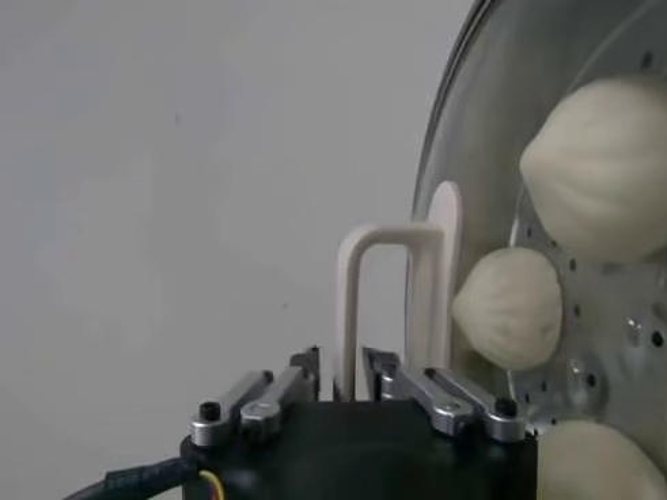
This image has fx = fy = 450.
### Tell me the distance between the cream-white baozi at pixel <616, 131> and the spot at pixel <4, 294>. Measure in centimetres. A rough figure will do.
65 centimeters

### If I drew a straight line from the spot at pixel <113, 298> to the spot at pixel <542, 333>, how long would it be? Measure in centimetres. A rough figure will do.
50 centimeters

### For the cream-white baozi at pixel <616, 131> and the spot at pixel <542, 333>, whose distance to the camera is larger?
the spot at pixel <542, 333>

### What's the depth of the spot at pixel <427, 53> in this frame? Measure in centimetres. A rough figure will do.
54 centimeters

### How much distance separates the camera from the spot at pixel <376, 264>? Measure in centimetres. A rough figure will do.
57 centimeters

### What's the depth of the spot at pixel <113, 298> in this frame? Measure in centimetres. A rough figure will do.
56 centimeters

